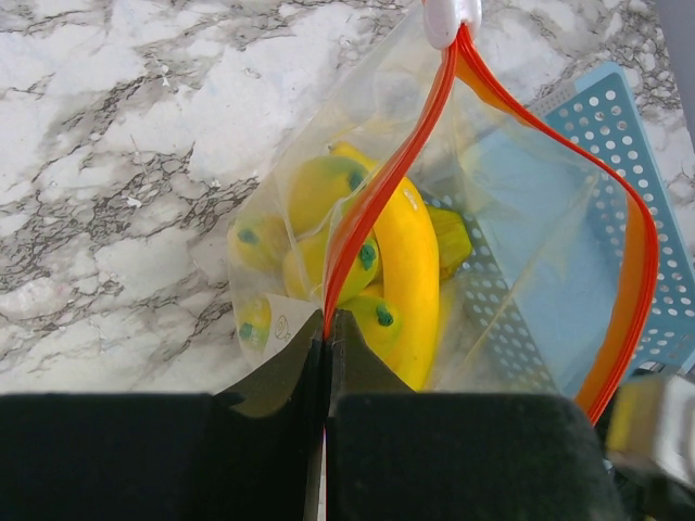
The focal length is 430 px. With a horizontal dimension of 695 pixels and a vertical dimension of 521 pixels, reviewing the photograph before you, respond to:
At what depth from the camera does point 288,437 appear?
5.0cm

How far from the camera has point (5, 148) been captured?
0.254m

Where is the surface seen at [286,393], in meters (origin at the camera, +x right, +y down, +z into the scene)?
(-0.012, 0.023, 0.077)

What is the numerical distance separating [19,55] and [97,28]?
4.9 cm

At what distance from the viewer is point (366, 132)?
0.344 meters

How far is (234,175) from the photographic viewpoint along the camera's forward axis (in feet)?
1.018

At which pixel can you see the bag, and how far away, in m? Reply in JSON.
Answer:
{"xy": [273, 163], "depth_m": 0.322}

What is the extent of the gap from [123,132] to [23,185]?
0.067 meters

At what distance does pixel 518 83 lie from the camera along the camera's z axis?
0.427 meters

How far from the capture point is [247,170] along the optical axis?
1.031 feet

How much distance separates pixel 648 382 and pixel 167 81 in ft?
1.072

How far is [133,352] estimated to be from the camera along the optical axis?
0.926 ft

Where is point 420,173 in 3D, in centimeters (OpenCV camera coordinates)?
(5.8, -7.8, 35.8)

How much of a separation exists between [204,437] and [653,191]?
1.590 ft

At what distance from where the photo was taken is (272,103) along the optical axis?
0.322 m

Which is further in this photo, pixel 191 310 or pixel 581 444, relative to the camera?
pixel 191 310

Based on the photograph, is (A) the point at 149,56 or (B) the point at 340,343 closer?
(B) the point at 340,343

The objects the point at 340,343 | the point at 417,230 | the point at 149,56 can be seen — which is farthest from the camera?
the point at 149,56
